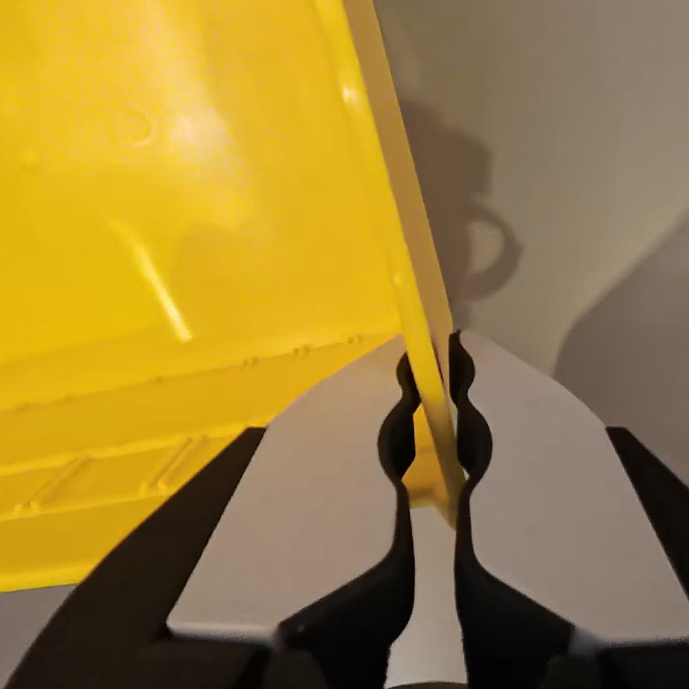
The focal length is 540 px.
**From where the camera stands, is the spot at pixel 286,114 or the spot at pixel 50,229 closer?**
spot at pixel 286,114

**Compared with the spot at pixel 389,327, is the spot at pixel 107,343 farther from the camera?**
yes

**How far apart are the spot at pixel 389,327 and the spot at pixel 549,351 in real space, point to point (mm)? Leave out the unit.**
62

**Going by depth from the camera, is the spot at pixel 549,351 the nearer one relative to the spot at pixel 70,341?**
yes

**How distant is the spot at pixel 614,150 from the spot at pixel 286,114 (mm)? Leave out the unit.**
107

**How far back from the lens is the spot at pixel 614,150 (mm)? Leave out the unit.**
165

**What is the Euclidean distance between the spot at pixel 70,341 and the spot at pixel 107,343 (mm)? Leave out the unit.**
15

